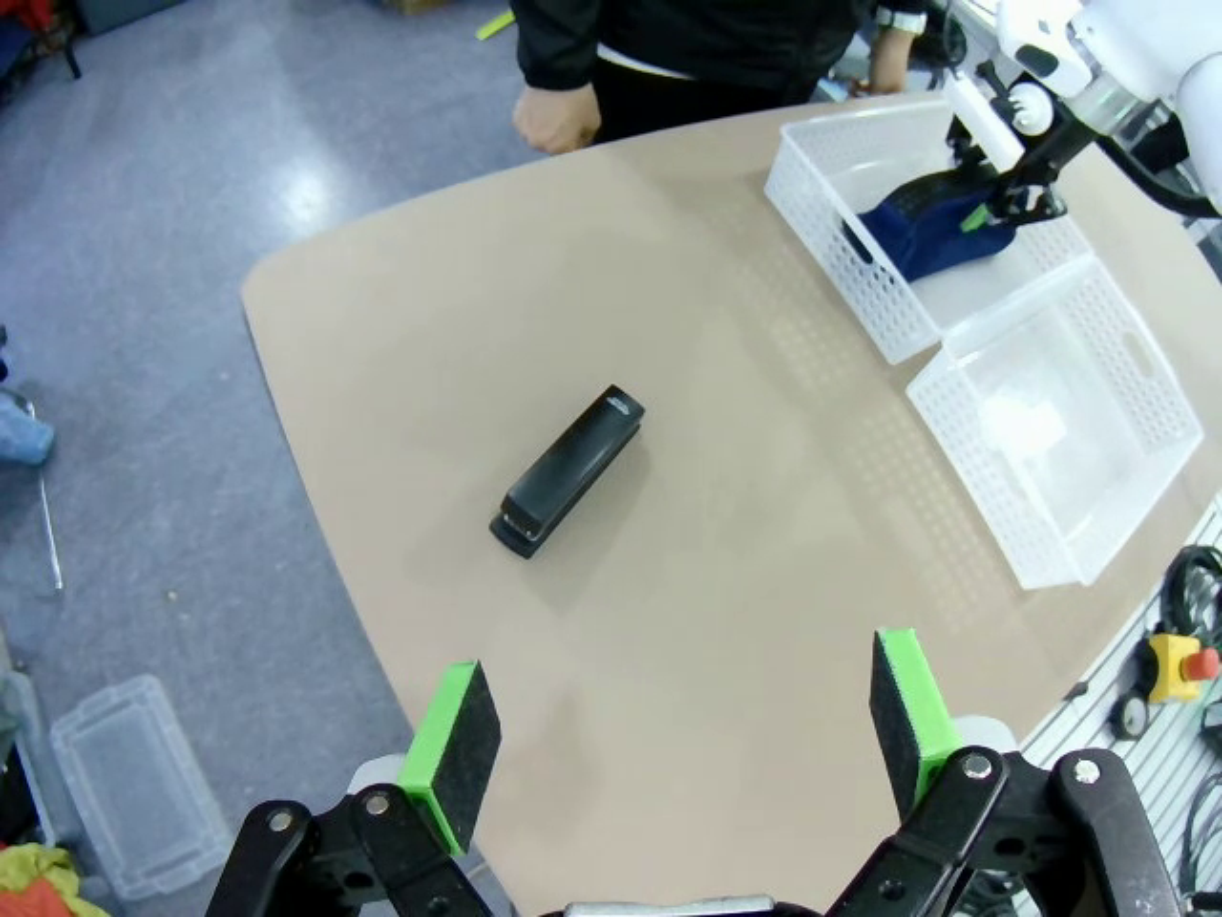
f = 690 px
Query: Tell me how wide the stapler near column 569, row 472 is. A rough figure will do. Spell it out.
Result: Three centimetres.
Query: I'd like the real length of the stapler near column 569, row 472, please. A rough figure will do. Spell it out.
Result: Twelve centimetres.
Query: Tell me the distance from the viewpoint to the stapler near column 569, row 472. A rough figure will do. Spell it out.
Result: Thirty-nine centimetres.
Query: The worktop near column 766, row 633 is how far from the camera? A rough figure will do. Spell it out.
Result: Forty-four centimetres.
